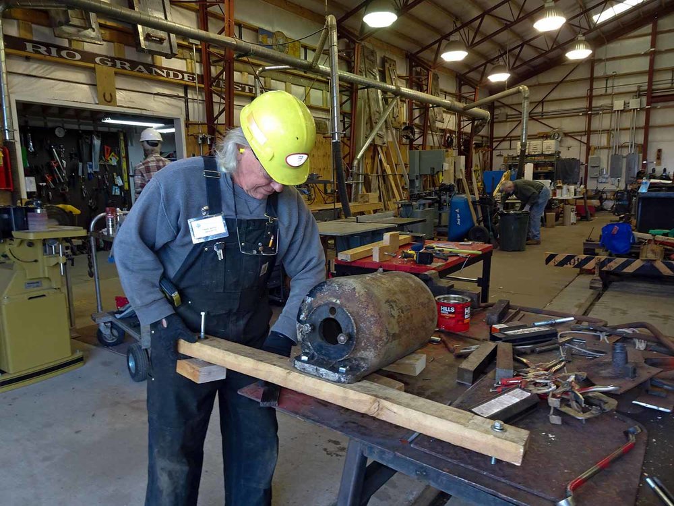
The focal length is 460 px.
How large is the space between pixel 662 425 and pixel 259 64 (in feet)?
26.0

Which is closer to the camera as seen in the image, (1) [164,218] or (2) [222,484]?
(1) [164,218]

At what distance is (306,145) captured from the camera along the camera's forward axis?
131 centimetres

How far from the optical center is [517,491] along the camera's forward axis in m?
0.85

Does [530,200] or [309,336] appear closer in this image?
[309,336]

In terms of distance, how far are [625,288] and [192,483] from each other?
5366mm

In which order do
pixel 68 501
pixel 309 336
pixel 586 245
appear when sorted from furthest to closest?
1. pixel 586 245
2. pixel 68 501
3. pixel 309 336

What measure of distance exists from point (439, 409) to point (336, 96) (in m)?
5.21

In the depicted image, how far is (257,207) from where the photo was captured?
147 centimetres

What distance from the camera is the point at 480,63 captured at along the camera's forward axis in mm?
14188

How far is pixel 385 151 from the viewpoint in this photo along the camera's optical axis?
1048cm

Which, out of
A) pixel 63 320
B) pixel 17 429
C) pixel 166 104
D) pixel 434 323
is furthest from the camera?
pixel 166 104

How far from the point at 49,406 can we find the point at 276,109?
7.97 ft

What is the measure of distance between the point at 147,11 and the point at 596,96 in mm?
14363

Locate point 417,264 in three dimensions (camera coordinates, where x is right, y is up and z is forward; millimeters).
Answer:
(513, -71, 2904)

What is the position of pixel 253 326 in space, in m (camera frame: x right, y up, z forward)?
(-0.29, -0.25, 1.57)

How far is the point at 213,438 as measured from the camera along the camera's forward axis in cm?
235

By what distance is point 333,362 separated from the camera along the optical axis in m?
1.18

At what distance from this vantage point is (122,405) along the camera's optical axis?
105 inches

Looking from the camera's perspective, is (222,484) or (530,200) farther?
(530,200)

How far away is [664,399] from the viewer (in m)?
1.21

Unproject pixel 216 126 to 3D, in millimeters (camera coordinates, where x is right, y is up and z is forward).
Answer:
(-1904, 2000, 7211)

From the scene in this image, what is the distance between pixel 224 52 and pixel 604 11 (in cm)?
1165
